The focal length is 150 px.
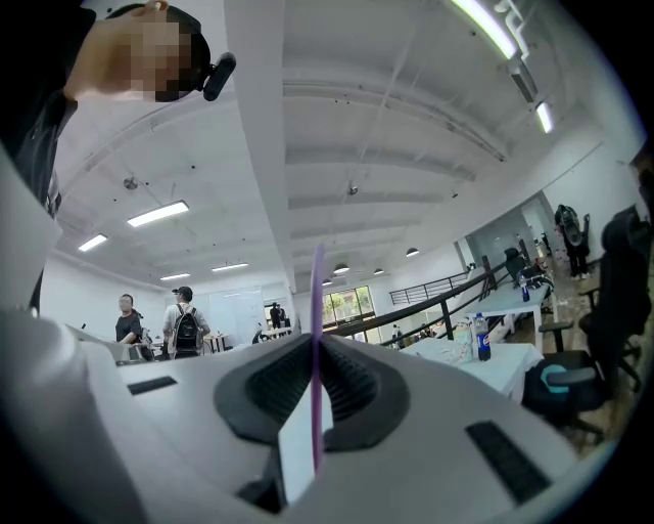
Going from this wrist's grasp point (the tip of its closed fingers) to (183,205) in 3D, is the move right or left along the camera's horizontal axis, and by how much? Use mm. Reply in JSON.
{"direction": "left", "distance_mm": 1831}

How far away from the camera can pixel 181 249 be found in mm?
3771

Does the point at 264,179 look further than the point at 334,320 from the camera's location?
No

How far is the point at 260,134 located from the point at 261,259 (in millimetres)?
5308

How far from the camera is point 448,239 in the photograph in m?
4.71

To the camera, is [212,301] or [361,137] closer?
[361,137]

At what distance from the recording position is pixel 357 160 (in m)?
2.46

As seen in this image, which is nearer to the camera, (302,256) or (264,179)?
(264,179)

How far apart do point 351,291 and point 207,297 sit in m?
6.31

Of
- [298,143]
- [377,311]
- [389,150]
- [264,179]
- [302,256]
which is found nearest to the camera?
[264,179]

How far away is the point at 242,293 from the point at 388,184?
562.9 centimetres

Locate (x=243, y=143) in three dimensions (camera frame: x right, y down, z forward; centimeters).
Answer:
(-117.0, -174.1, 182.4)

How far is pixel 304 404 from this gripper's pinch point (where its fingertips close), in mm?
825

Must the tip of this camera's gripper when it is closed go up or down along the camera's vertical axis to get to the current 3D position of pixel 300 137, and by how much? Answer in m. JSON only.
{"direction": "up", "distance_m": 1.925}

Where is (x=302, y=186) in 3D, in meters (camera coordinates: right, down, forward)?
(-0.413, -1.565, 3.063)

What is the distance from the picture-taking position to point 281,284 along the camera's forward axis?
18.531 feet

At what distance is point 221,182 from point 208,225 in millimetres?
1526

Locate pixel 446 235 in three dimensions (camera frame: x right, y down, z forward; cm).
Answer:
(452.9, -91.9, 474.8)

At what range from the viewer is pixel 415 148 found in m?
2.41

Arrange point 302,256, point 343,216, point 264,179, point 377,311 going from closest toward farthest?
point 264,179 < point 343,216 < point 302,256 < point 377,311

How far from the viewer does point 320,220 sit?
4440 mm

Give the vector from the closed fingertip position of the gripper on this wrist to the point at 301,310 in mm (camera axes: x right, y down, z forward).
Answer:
(-993, 2359, 7164)

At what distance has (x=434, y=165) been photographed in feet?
9.45

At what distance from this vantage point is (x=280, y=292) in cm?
555.9

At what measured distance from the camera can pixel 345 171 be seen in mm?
2864

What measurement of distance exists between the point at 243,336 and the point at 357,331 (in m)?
4.85

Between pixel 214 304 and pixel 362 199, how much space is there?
18.927 feet
